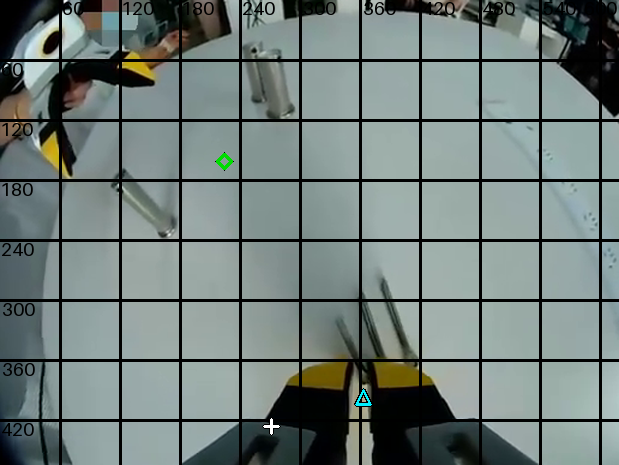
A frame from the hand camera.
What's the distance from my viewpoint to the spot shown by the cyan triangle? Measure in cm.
12 cm
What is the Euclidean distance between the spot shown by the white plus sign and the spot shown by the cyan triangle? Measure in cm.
8 cm
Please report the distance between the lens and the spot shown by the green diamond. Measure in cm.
21 cm
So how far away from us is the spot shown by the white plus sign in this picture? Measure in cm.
6 cm
